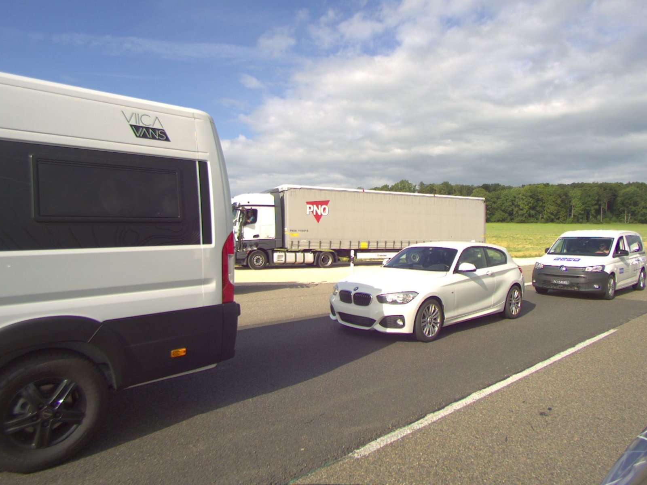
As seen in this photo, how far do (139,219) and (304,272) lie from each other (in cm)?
1484

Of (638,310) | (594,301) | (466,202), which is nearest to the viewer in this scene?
(638,310)

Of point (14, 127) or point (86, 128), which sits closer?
point (14, 127)

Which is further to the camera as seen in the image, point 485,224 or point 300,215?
point 485,224

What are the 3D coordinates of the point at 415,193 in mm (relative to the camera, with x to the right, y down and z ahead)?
(5391, -2763, 23323)

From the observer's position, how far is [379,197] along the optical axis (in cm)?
2226

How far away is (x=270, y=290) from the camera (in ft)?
37.0

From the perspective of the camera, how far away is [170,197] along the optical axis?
10.3 feet

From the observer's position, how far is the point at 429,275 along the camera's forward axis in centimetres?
601

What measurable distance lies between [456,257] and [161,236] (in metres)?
4.89

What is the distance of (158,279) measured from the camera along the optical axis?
3017 mm

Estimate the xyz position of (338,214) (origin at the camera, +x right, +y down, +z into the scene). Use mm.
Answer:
(788, -1403, 21222)

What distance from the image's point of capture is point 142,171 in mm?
2994

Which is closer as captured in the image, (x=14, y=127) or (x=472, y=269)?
(x=14, y=127)

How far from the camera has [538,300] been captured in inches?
378

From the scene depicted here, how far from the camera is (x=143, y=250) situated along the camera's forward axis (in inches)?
117

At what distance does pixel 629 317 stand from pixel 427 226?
53.7 ft

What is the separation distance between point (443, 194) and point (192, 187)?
22654mm

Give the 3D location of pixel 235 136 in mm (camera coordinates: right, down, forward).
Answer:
(-751, -868, 3422)

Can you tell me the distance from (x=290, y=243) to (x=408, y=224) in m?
7.27

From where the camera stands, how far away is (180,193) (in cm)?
312

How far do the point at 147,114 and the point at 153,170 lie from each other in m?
0.43

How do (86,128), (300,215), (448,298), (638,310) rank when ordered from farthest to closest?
(300,215) > (638,310) > (448,298) > (86,128)
